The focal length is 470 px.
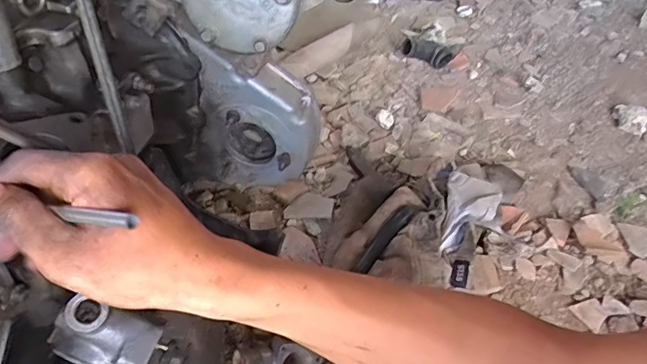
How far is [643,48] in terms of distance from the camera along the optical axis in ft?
3.772

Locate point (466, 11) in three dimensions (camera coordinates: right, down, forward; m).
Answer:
(0.388, -0.465, 1.280)

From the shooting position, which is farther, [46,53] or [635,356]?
[46,53]

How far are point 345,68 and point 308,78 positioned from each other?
0.104 m

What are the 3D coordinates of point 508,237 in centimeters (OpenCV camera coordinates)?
(31.1, 9.2, 79.6)

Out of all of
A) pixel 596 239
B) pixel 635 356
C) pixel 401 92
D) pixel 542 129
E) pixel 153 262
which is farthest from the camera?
pixel 401 92

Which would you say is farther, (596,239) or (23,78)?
(596,239)

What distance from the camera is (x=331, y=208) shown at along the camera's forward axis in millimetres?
876

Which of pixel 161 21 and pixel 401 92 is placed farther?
pixel 401 92

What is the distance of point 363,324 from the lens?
11.10 inches

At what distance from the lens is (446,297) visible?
30.8 cm

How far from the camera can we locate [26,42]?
395 mm

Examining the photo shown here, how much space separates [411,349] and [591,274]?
0.634 meters

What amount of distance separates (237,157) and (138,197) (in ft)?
1.318

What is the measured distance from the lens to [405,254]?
2.395 feet

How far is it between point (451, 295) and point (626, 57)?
1096 mm

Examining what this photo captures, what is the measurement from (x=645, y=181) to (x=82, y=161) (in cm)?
100.6

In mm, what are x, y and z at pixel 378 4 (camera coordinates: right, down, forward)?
(152, -490, 1301)

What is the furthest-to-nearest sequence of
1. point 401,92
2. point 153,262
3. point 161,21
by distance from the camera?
point 401,92 → point 161,21 → point 153,262

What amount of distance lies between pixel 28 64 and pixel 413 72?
2.934ft

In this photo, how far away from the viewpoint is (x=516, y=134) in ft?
3.243

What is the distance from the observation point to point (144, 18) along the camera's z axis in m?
0.499

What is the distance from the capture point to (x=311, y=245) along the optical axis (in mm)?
831
